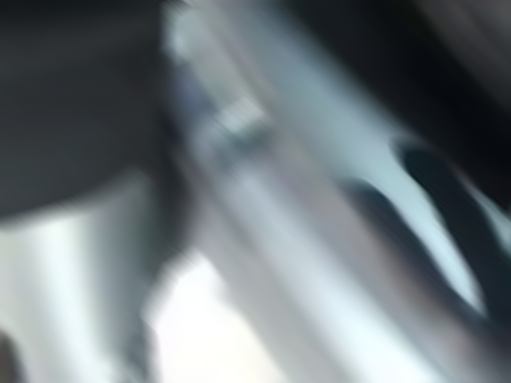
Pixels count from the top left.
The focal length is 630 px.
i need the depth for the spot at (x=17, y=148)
The camera is 3 inches from the spot at (x=17, y=148).
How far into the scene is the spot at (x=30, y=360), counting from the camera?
It's 4 inches away.
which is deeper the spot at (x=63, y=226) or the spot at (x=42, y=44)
The spot at (x=63, y=226) sits farther back.
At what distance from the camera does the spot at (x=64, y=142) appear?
It's roughly 3 inches from the lens.
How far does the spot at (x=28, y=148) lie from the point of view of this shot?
Roughly 3 inches from the viewpoint.
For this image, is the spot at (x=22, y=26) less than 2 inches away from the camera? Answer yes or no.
no
